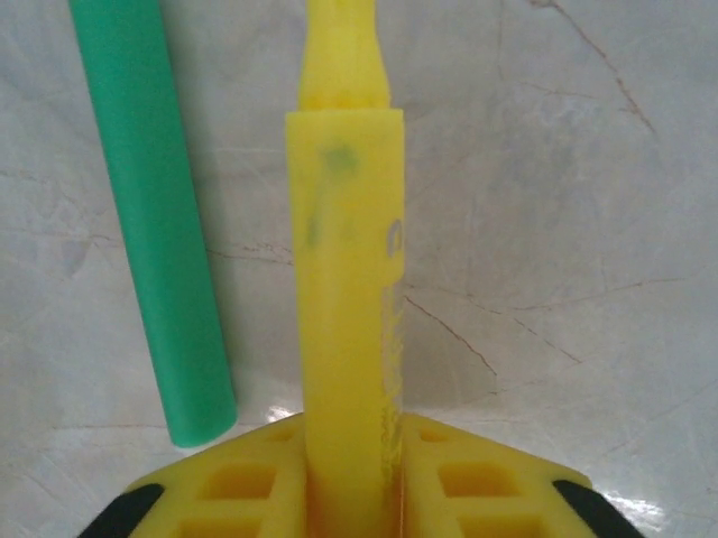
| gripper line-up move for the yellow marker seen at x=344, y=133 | Left: 0.2 cm; up: 6.4 cm |
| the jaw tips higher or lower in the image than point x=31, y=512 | Higher |
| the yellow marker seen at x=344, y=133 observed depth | 5.5 cm |
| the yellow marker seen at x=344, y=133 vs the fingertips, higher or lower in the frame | Higher |
